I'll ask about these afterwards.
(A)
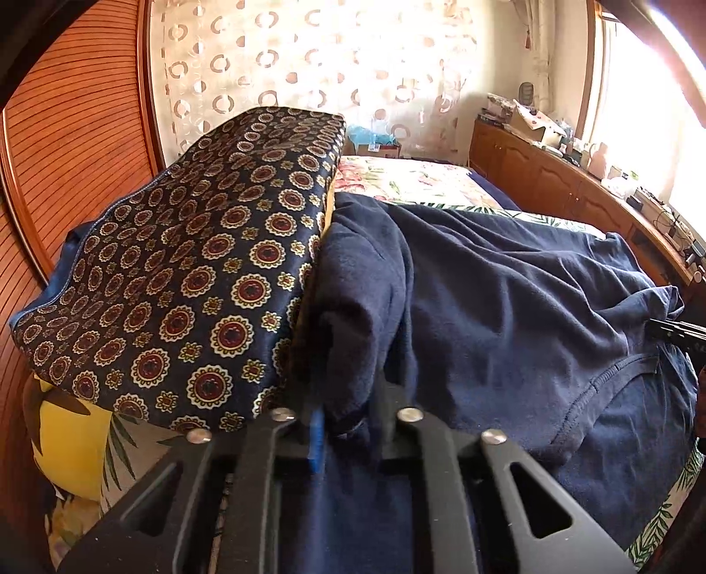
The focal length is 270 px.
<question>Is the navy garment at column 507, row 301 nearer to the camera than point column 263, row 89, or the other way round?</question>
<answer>The navy garment at column 507, row 301.</answer>
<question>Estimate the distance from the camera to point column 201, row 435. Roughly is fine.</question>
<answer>Roughly 67 mm.</answer>
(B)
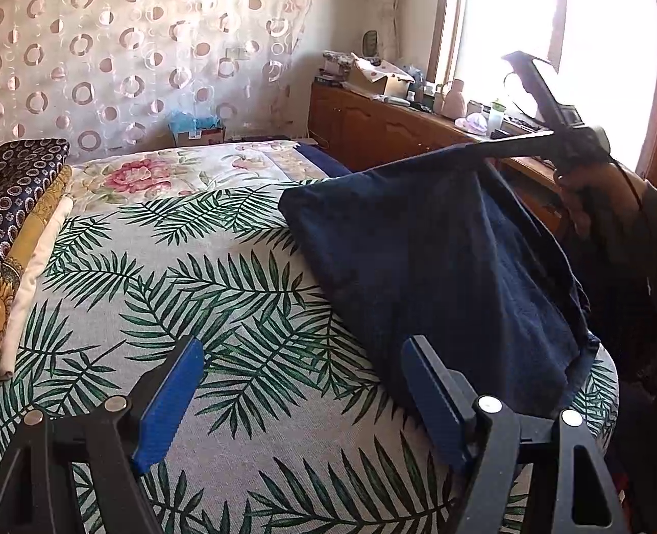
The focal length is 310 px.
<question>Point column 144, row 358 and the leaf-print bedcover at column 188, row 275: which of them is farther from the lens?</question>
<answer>The leaf-print bedcover at column 188, row 275.</answer>
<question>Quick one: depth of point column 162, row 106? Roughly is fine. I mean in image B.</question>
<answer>Roughly 1553 mm.</answer>
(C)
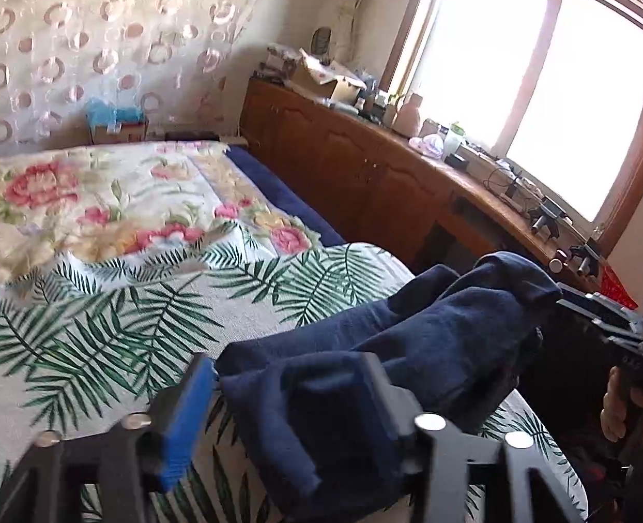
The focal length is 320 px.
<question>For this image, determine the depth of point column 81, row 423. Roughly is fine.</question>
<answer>Roughly 130 mm.</answer>
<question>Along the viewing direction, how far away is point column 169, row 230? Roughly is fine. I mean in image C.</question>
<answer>Roughly 700 mm.</answer>
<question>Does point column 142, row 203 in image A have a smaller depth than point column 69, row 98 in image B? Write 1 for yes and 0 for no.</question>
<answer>1</answer>
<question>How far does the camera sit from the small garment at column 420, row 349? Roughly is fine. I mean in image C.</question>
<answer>Roughly 181 mm.</answer>
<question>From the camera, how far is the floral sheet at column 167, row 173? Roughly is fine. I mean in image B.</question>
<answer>Roughly 1011 mm.</answer>
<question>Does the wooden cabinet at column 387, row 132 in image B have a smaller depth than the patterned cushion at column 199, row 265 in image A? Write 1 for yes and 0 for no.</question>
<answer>0</answer>
